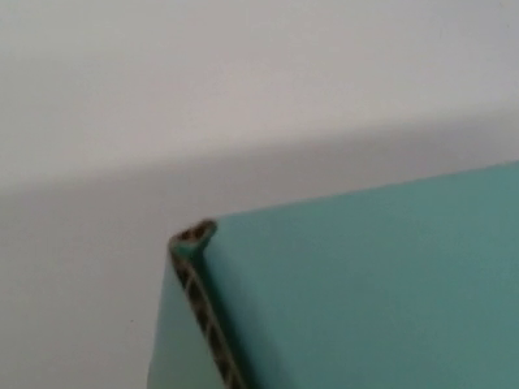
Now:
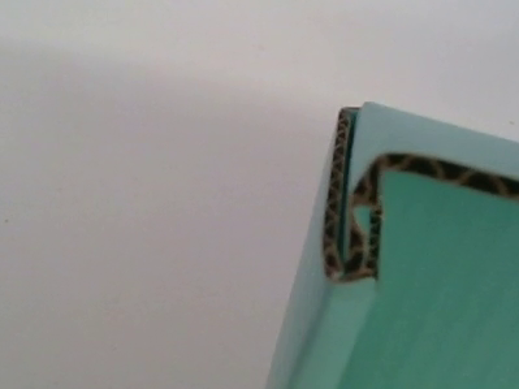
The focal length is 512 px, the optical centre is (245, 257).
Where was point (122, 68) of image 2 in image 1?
[75, 43]
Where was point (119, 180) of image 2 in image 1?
[100, 151]
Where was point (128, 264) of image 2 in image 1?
[132, 233]
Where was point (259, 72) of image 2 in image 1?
[222, 15]
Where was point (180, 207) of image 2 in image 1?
[174, 164]
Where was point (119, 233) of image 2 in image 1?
[114, 204]
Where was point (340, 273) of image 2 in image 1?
moved
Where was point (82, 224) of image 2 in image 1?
[71, 203]
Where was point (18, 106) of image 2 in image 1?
out of view
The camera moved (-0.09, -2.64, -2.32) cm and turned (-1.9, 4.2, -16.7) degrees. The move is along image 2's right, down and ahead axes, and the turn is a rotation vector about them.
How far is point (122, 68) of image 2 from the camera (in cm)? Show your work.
Match in image 1: (75, 43)
Lens distortion: small
Without the rotation = (75, 43) rotated by (1.9, -4.2, 16.7) degrees = (104, -29)
Disparity in y = -29 - 68 = -97 px
Pixels from centre = -29 - 257 = -286 px
Depth = (focal length * move down - pixels from centre * move ahead) / disparity = (512 * (-2.64) - (-286) * (-2.32)) / (-97) = (-1351.68 - 663.52) / (-97) = -2015.2 / (-97) = 20.8 cm
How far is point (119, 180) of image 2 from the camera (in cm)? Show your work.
Match in image 1: (100, 151)
Lens distortion: small
Without the rotation = (100, 151) rotated by (1.9, -4.2, 16.7) degrees = (98, 87)
Disparity in y = 87 - 180 = -93 px
Pixels from centre = 87 - 257 = -170 px
Depth = (focal length * move down - pixels from centre * move ahead) / disparity = (512 * (-2.64) - (-170) * (-2.32)) / (-93) = (-1351.68 - 394.4) / (-93) = -1746.08 / (-93) = 18.8 cm
